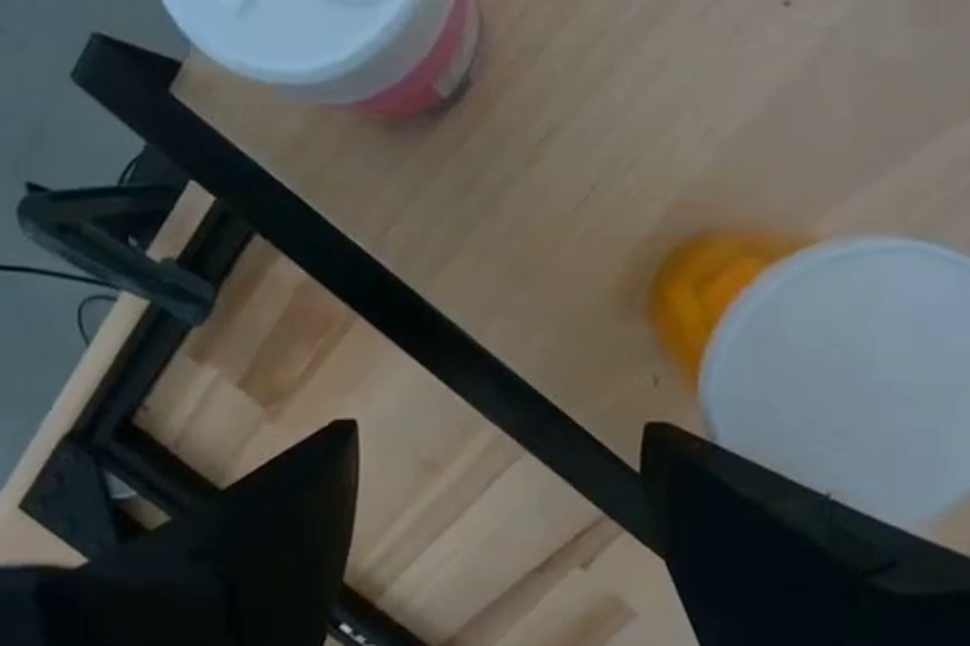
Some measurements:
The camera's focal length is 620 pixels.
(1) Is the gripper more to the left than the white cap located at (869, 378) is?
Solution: Yes
